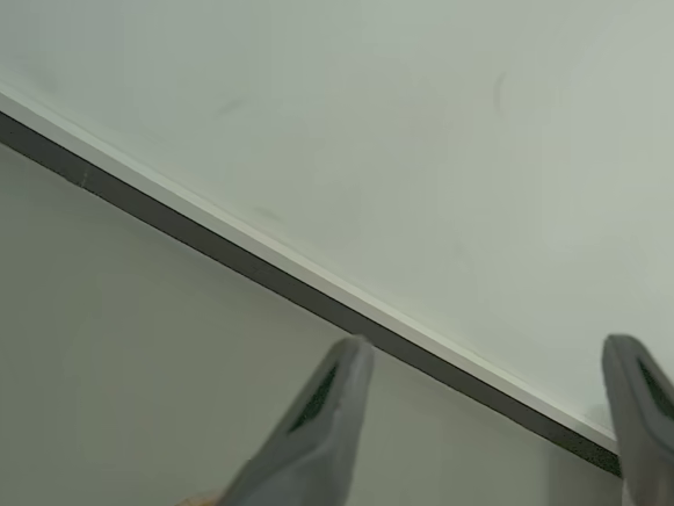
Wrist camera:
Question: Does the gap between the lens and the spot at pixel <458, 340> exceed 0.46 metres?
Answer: Yes

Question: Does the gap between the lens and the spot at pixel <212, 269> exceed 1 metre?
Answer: No

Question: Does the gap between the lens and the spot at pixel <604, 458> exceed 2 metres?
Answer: No

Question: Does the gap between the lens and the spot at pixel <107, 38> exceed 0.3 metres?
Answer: Yes

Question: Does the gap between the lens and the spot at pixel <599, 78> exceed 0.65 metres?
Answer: No

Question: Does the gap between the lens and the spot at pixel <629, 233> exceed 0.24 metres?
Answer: Yes

